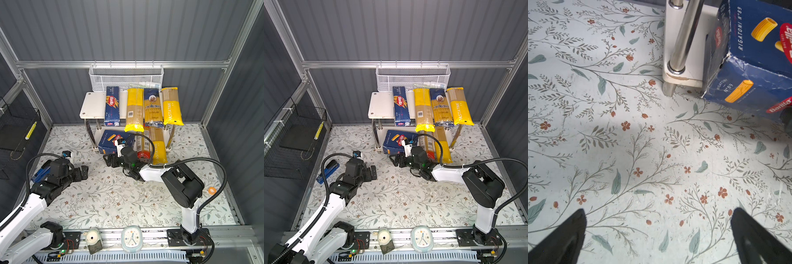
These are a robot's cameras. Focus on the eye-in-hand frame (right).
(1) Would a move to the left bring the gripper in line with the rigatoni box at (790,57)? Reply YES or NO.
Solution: NO
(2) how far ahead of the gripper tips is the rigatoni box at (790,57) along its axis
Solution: The rigatoni box at (790,57): 14.5 cm.
